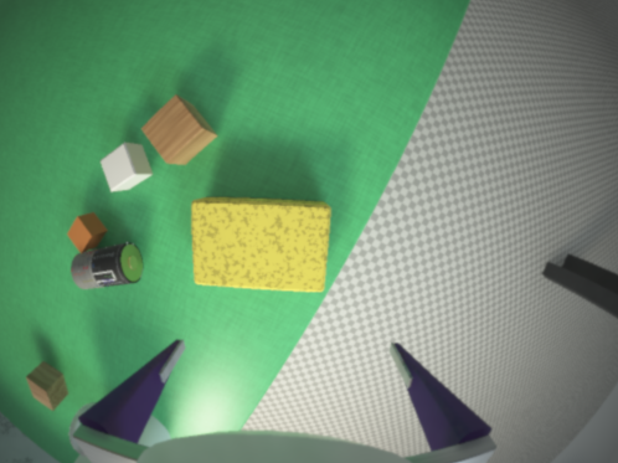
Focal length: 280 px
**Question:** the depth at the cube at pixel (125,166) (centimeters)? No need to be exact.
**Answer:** 16 centimeters

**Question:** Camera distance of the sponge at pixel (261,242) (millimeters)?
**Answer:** 172 millimeters

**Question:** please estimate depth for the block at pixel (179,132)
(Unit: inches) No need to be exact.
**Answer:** 6 inches

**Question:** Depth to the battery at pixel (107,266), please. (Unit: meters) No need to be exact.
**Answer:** 0.17 meters

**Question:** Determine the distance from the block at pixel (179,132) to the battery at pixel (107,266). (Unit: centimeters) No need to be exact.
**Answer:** 11 centimeters

